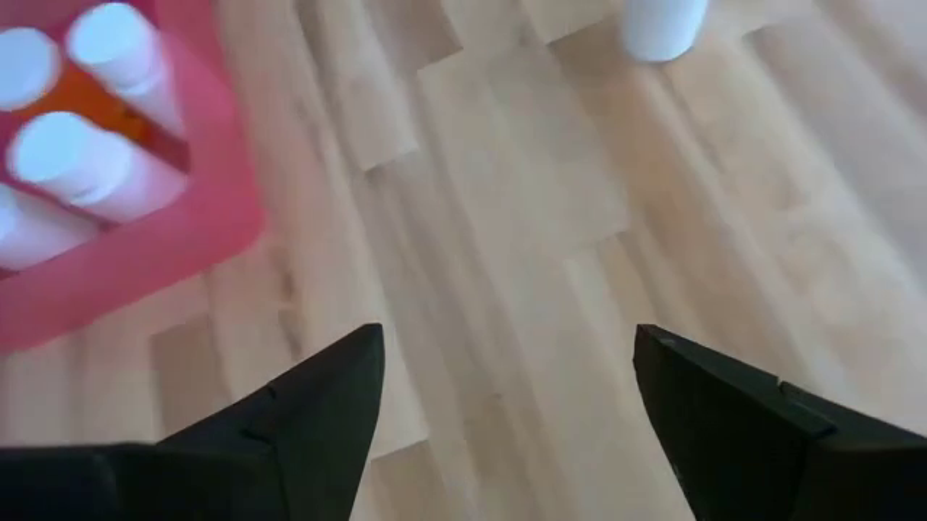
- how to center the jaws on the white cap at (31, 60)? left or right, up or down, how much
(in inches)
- left 9.0 in and up 2.7 in
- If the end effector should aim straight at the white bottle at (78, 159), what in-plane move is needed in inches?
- left 7.4 in and up 1.0 in
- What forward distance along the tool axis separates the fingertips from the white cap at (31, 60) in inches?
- 6.0 in
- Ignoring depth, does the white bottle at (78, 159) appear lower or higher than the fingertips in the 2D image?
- higher
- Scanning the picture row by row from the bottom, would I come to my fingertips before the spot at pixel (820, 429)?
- no
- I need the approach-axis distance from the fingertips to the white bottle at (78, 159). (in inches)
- 4.5 in
